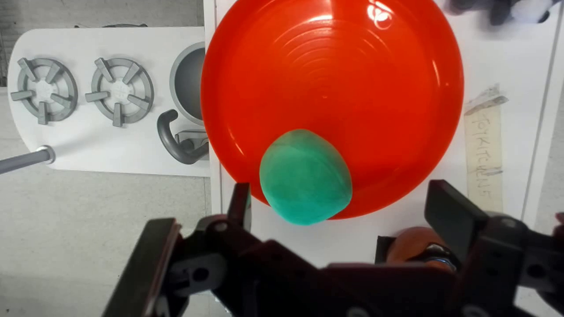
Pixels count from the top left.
grip width for the green plushie at (304,174) (centimeters): 5.6
point-to-point distance the orange plate at (339,68)–the green plushie at (304,174) (centimeters): 9.2
the orange plate at (339,68) camera depth (centimeters): 23.8
